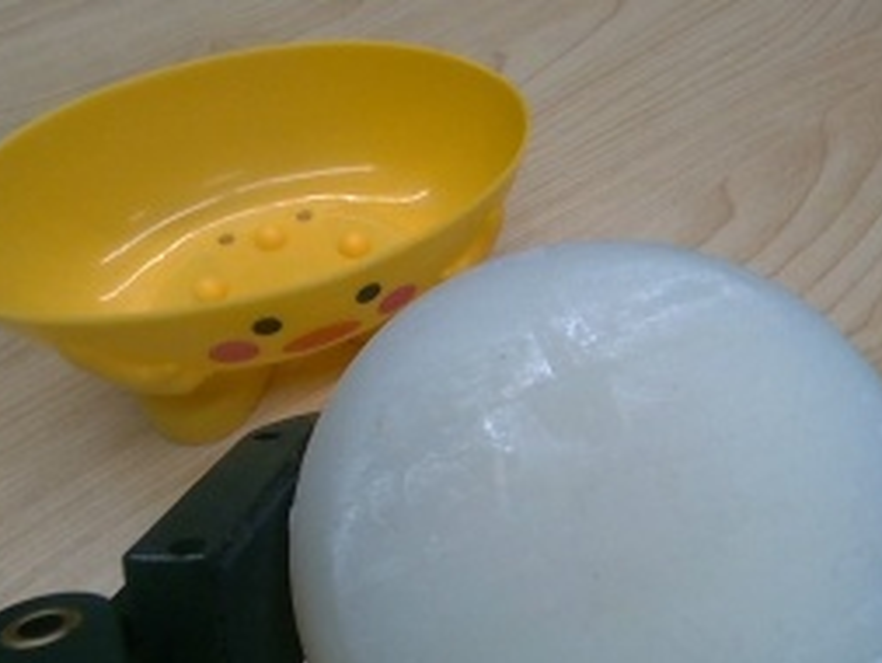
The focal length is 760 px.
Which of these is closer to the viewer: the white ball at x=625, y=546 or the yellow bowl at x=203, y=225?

The white ball

